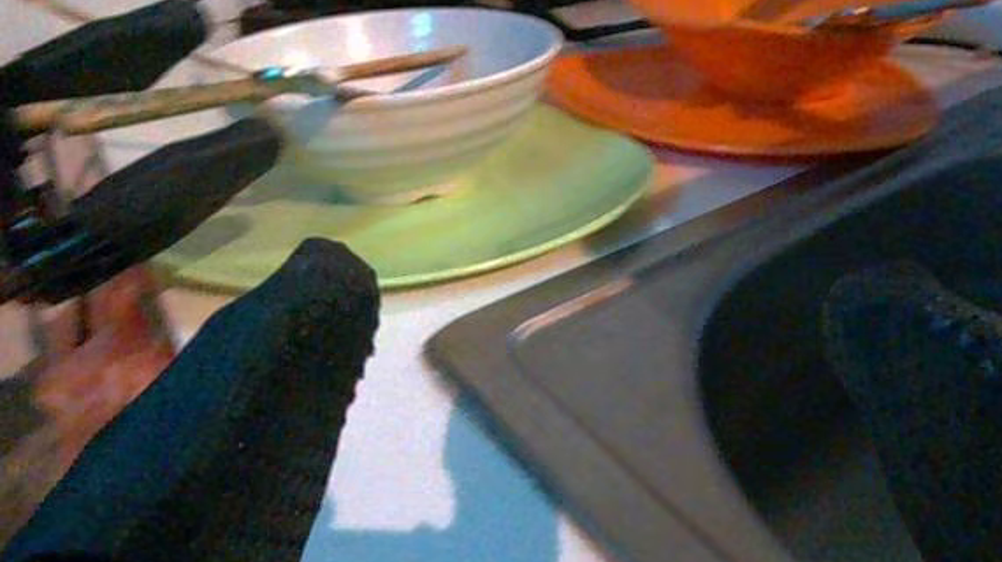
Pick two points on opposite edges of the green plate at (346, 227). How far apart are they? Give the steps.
Actual span ≈ 21.0 cm
Endpoints: (166, 270), (649, 156)
Span in the image = √((649 − 166)² + (270 − 156)²) = 496 px
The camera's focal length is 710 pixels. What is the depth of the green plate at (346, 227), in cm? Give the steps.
Distance from the camera = focal length × actual span ÷ span in the image = 710 × 21.0 ÷ 496 = 30.1 cm
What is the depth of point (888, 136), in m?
0.349
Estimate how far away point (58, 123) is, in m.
0.217
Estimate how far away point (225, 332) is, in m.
0.072
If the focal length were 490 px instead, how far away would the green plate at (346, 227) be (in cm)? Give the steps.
Distance from the camera = focal length × actual span ÷ span in the image = 490 × 21.0 ÷ 496 = 20.7 cm
